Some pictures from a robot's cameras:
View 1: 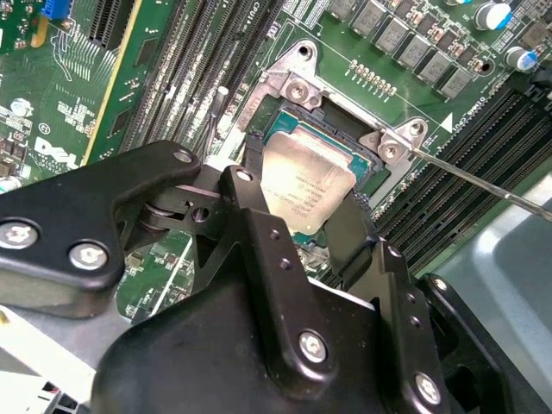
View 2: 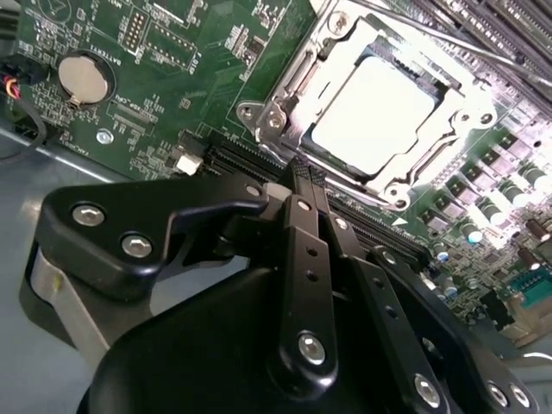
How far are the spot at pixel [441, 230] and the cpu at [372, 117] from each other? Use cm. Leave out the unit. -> 8.7
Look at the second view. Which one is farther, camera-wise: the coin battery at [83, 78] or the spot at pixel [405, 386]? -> coin battery at [83, 78]
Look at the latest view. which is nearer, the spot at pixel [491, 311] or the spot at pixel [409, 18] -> spot at pixel [409, 18]
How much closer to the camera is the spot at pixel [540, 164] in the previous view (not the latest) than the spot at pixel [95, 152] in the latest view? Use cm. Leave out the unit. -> 2.3
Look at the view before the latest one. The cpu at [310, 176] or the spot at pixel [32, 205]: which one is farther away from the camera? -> cpu at [310, 176]
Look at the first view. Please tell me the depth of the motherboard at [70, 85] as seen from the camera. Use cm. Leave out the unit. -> 14.2
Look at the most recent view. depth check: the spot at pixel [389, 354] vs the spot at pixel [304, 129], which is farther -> spot at pixel [304, 129]
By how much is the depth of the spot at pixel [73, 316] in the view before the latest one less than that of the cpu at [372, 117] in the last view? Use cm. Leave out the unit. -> 8.7
